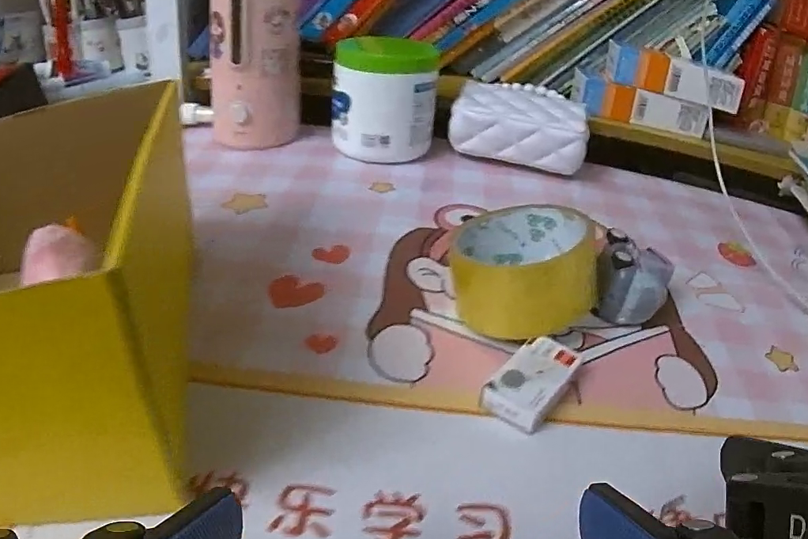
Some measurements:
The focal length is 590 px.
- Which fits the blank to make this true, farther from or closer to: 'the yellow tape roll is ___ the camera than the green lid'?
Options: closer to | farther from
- closer to
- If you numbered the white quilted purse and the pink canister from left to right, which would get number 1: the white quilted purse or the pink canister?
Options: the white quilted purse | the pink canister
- the pink canister
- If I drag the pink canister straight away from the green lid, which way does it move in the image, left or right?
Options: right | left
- left
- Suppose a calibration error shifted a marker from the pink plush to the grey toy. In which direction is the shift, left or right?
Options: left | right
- right
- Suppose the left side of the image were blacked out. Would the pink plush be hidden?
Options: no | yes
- yes
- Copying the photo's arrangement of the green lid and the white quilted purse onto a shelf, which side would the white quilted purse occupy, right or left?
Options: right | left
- right
